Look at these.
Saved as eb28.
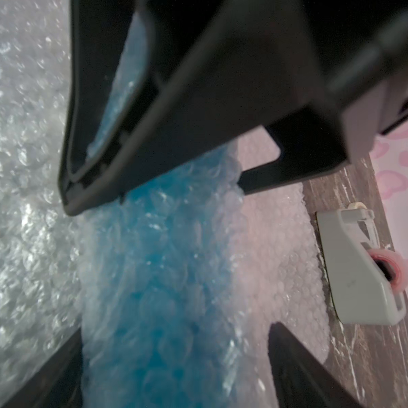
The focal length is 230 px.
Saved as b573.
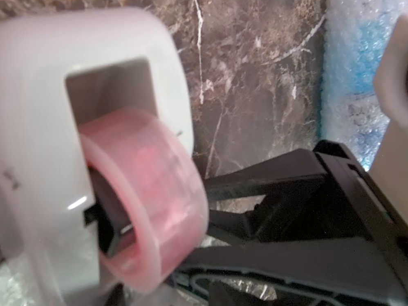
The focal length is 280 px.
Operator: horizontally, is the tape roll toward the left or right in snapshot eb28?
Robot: Right
